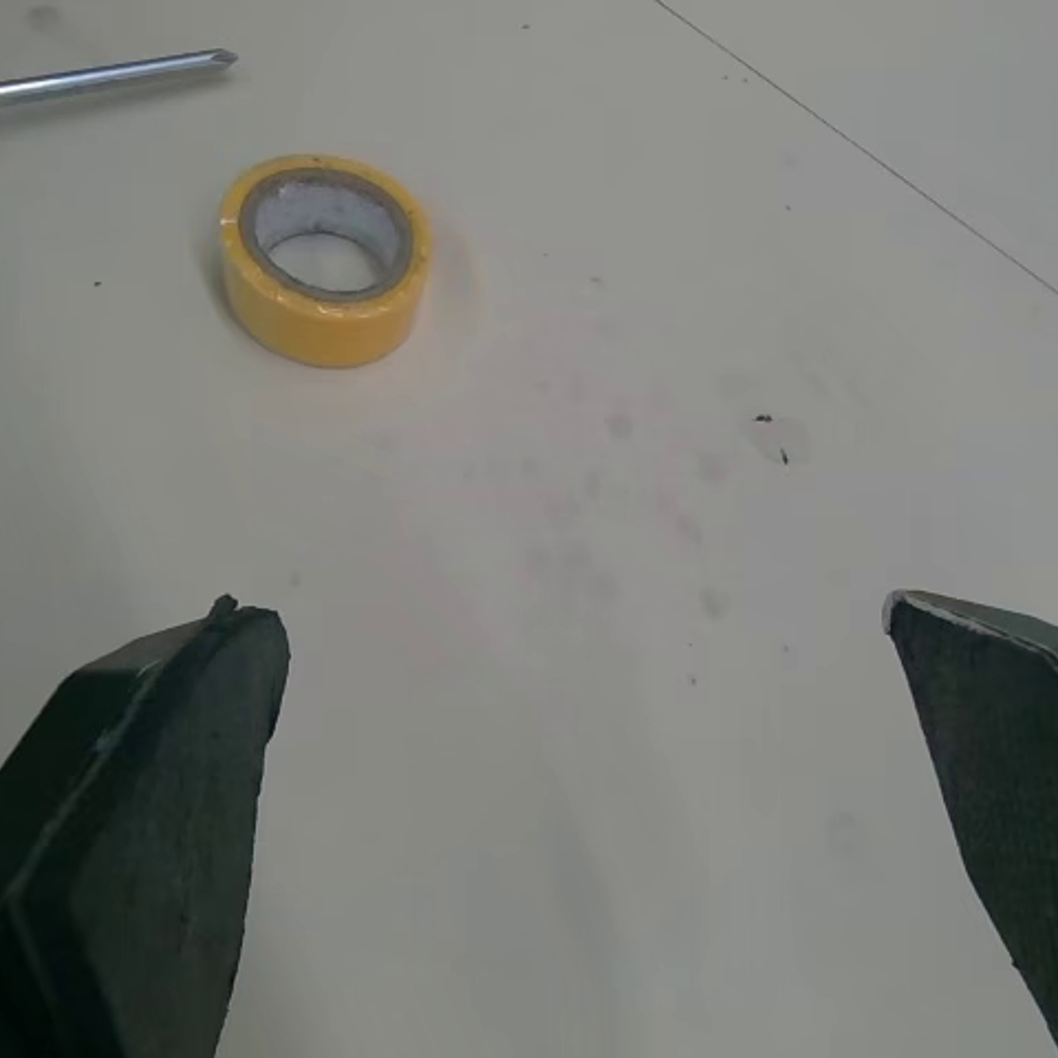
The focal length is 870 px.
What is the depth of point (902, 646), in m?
0.10
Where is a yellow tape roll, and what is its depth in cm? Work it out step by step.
Location: (281, 199)
Edge pixels: (223, 262), (430, 262)
Span in pixels = 430 - 223 = 207 px
True span ≈ 4.3 cm
Depth = focal length · true span / span in pixels = 870 · 4.3 / 207 = 18.1 cm
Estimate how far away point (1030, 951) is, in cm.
7.4
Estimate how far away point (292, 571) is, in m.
0.17
